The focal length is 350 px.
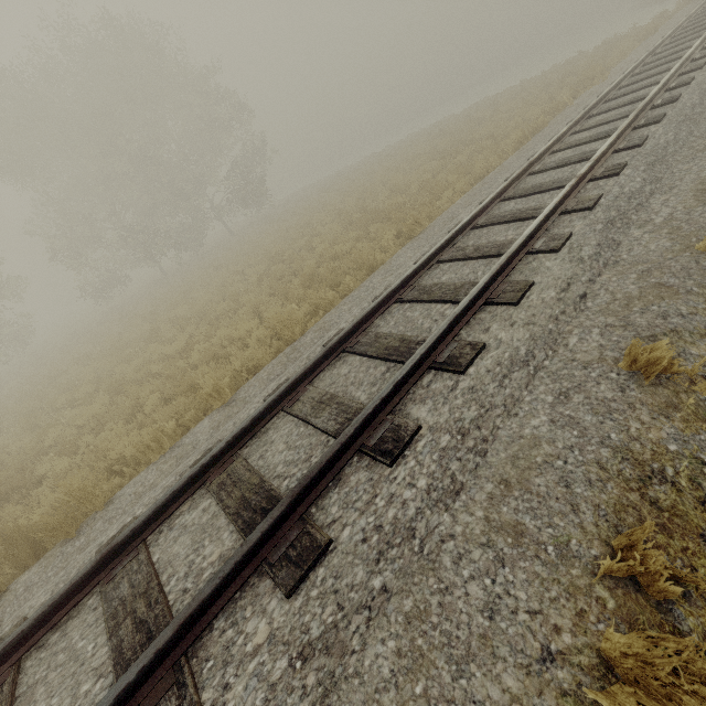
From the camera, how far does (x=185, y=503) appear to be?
3.95 meters

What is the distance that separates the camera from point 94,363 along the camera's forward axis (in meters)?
13.8

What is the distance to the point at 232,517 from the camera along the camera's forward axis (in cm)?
336

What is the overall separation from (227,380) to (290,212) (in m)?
24.9

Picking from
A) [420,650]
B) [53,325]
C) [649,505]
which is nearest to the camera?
[420,650]

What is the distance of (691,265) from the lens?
3627mm

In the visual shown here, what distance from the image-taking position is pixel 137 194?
2500cm

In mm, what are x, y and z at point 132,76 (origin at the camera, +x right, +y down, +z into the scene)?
(-14242, -17882, 22844)

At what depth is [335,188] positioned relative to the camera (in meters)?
27.3

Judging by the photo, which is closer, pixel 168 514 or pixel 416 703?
pixel 416 703

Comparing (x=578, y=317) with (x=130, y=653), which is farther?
(x=578, y=317)

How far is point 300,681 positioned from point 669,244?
5418mm

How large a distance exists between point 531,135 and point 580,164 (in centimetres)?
671

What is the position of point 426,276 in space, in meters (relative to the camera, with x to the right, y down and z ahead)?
(1.23, -1.29, 5.93)

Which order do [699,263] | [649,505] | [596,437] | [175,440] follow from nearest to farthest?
[649,505] < [596,437] < [699,263] < [175,440]

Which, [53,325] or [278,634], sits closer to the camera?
[278,634]

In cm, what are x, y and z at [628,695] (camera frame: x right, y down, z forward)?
(132, 164, 169)

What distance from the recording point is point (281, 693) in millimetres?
2145

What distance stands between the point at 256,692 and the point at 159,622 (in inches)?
44.4

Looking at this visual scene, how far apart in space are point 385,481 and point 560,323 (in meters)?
2.49

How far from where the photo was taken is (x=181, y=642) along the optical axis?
2.54m

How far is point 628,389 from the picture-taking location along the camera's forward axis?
9.30 ft

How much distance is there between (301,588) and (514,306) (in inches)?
140
